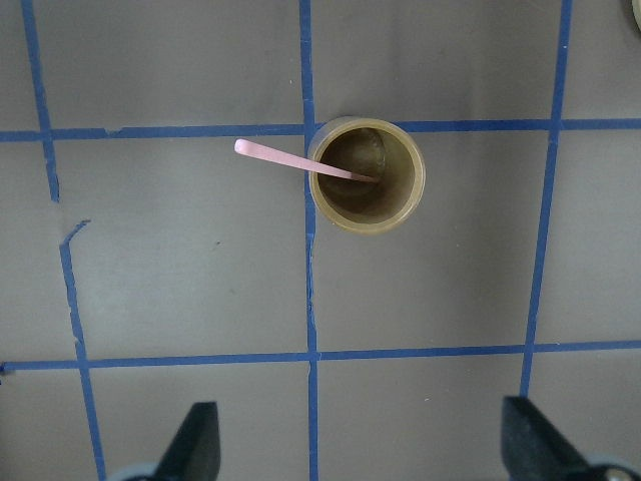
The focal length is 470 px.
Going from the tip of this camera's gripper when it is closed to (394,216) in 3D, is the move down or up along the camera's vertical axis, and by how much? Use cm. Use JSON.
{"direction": "up", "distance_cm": 7.5}

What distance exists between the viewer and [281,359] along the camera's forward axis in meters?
0.499

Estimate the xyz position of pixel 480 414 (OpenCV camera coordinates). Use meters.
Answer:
(0.178, 0.197, 0.527)

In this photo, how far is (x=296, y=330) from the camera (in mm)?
491

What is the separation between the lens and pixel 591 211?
46.7cm

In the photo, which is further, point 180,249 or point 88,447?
point 88,447

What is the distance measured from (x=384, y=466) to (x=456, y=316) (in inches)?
7.92

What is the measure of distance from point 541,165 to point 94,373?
0.505m

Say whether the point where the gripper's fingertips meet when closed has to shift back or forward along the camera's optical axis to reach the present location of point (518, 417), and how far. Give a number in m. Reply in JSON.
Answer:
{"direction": "back", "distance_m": 0.027}

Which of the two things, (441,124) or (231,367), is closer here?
(441,124)

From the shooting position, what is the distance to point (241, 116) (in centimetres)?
43.1

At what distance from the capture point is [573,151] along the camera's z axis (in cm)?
45.0

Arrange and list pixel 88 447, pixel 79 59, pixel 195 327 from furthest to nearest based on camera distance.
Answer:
pixel 88 447 > pixel 195 327 > pixel 79 59

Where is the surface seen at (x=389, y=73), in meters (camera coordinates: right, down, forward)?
(0.061, -0.152, 0.425)

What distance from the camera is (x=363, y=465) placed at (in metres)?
0.539

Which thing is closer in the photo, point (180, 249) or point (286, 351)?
point (180, 249)

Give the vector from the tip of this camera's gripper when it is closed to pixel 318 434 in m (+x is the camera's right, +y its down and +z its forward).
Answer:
(-0.016, 0.161, 0.366)

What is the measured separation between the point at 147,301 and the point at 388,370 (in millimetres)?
264

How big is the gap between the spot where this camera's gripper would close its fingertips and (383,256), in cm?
31.9

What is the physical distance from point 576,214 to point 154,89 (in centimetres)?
42.4

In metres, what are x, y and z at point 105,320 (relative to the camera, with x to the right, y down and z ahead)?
(-0.224, 0.082, 0.480)

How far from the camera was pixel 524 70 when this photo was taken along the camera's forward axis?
428 millimetres

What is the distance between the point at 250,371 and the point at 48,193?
0.879 feet

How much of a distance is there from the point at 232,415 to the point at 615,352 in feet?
1.404

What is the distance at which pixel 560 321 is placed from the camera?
1.636 feet

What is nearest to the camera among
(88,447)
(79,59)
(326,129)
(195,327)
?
(326,129)

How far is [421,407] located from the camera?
20.53 inches
